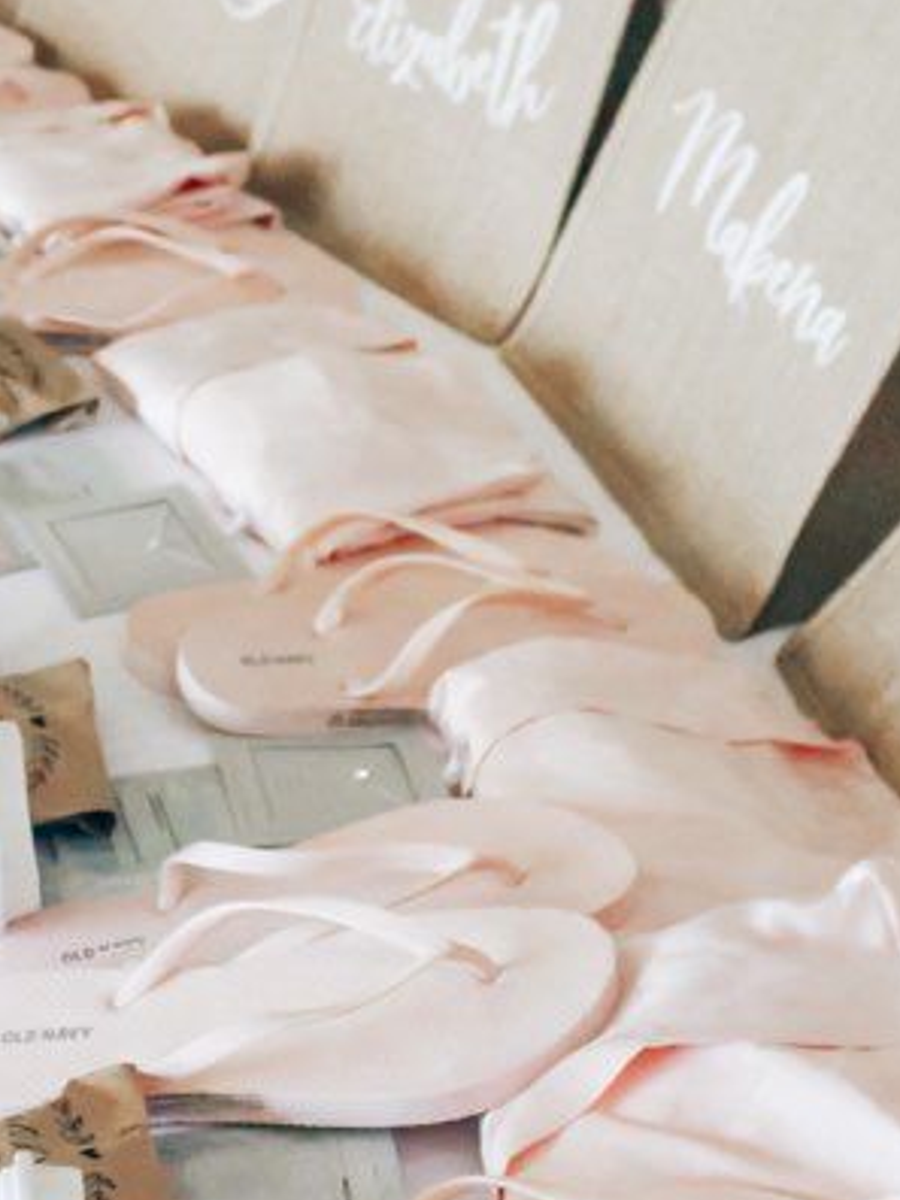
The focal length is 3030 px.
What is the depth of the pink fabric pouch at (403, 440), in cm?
159.9
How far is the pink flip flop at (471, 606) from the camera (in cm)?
145.3
